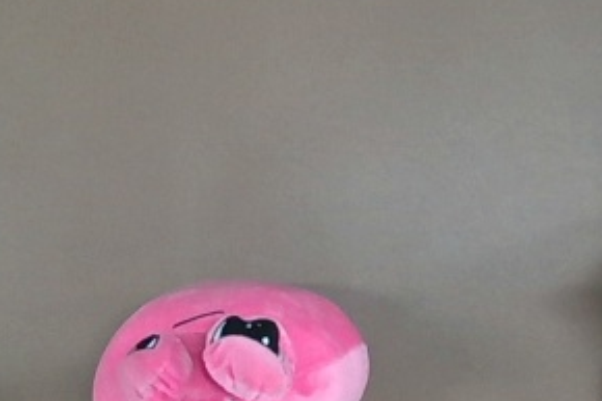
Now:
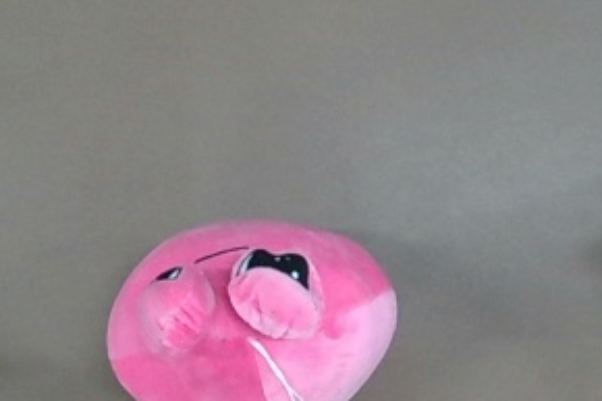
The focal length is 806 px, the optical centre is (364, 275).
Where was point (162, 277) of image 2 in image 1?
[141, 345]
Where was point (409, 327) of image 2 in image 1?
[383, 375]
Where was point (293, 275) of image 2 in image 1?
[264, 341]
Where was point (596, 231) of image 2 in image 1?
[559, 279]
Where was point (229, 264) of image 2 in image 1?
[204, 330]
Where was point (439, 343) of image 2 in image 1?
[411, 389]
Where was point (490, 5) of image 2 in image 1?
[452, 66]
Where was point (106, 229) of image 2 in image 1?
[92, 288]
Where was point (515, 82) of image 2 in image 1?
[478, 138]
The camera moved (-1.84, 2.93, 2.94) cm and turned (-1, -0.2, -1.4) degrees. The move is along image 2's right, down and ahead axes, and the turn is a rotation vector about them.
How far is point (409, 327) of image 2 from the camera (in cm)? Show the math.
Match in image 1: (383, 375)
Lens distortion: small
Without the rotation = (383, 375) rotated by (1, 0.2, 1.4) degrees = (384, 361)
Shift in y = 361 - 327 = 34 px
Pixels from centre = 361 - 275 = 86 px
Depth = (focal length · move down - pixels from centre · move ahead) / shift = (806 · 2.93 - 86 · 2.94) / 34 = (2361.58 - 252.84) / 34 = 2108.74 / 34 = 62.0 cm
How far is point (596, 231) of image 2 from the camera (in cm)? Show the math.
Match in image 1: (559, 279)
Lens distortion: small
Without the rotation = (559, 279) rotated by (1, 0.2, 1.4) degrees = (562, 270)
Shift in y = 270 - 231 = 39 px
Pixels from centre = 270 - 275 = -5 px
Depth = (focal length · move down - pixels from centre · move ahead) / shift = (806 · 2.93 - (-5) · 2.94) / 39 = (2361.58 - (-14.7)) / 39 = 2376.28 / 39 = 60.9 cm
